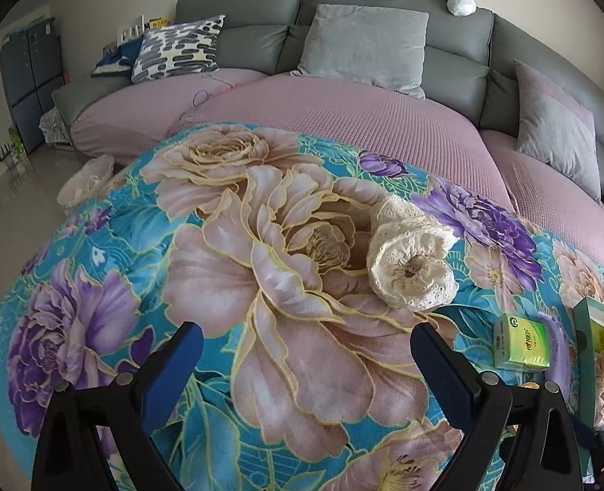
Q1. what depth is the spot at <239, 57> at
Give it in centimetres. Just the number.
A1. 83.5

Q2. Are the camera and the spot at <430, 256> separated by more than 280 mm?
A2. no

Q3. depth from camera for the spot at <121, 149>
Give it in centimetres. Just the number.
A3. 62.3

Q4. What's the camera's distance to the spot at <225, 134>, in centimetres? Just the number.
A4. 37.0

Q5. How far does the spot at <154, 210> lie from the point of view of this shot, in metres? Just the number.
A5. 0.241

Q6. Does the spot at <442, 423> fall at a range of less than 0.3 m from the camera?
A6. yes

